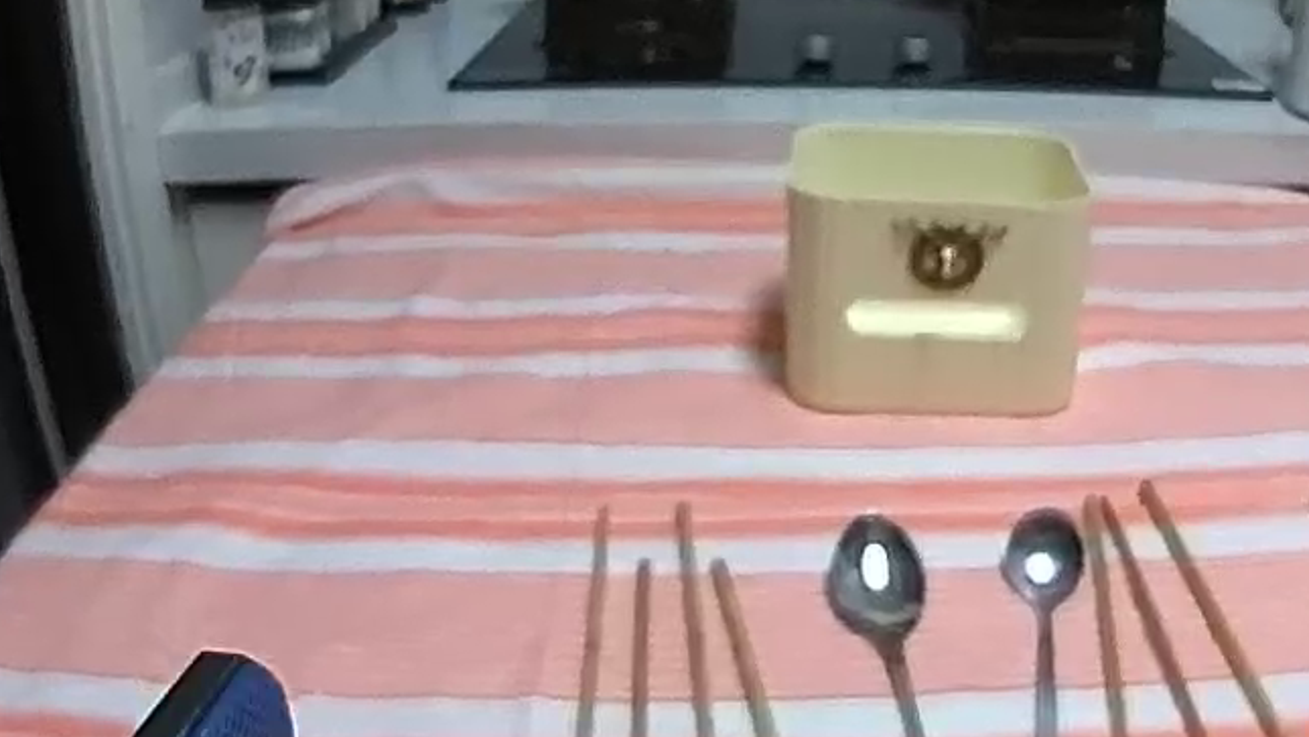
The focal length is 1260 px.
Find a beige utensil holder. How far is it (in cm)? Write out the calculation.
Position in the image: (936, 254)
Endpoints: (788, 266), (1084, 273)
Size in pixels = sqrt((1084 - 788)**2 + (273 - 266)**2) = 296 px
Actual size ~ 15.6 cm
Distance = focal length * actual size / size in pixels = 1260 * 15.6 / 296 = 66.4 cm
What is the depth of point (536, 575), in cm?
54.6
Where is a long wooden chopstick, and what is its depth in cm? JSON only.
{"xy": [1161, 520], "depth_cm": 58.8}
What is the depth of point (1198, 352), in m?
0.751
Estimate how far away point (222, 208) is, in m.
1.026
